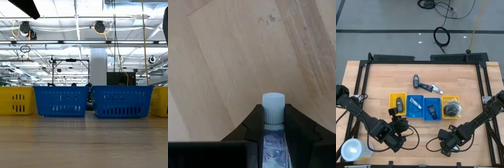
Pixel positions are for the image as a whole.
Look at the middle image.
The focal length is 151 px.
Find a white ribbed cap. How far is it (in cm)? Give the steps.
Pixel: (273, 106)
Edges: (273, 92), (273, 124)
Size in pixels = 124 − 92 = 32 px
Real size ≈ 2.1 cm
Depth = focal length × real size / size in pixels = 151 × 2.1 / 32 = 9.9 cm
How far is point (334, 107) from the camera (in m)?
0.103
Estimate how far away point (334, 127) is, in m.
0.105
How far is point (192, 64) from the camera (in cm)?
12.0
